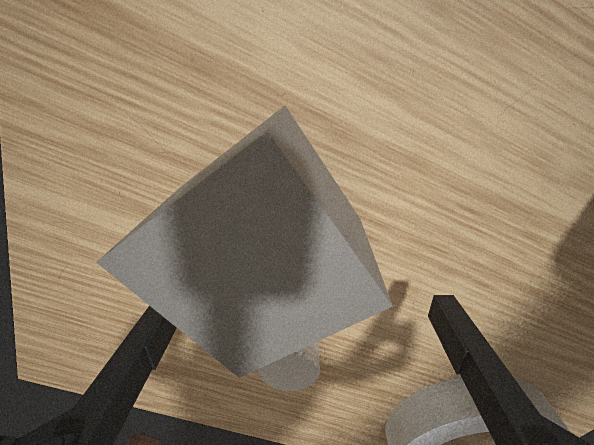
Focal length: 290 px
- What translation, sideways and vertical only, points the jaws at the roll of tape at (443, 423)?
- The gripper is lined up with the roll of tape at (443, 423) once it moves 8.1 cm right and 9.6 cm down.
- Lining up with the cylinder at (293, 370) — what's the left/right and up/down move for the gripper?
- Aiming the tool tip at the cylinder at (293, 370) without moving forward requires 0.6 cm left and 5.3 cm down.
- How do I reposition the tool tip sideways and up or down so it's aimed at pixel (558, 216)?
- Relative to where the gripper currently aims, pixel (558, 216) lies 11.2 cm right and 2.5 cm up.
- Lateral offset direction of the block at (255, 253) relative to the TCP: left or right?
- The block at (255, 253) lies to the gripper's left.
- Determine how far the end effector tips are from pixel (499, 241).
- The straight-line distance between the gripper tips and pixel (499, 241) is 9.6 cm.
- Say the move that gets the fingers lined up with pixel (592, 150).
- The planar move that aligns the end effector with pixel (592, 150) is 11.3 cm right and 5.3 cm up.
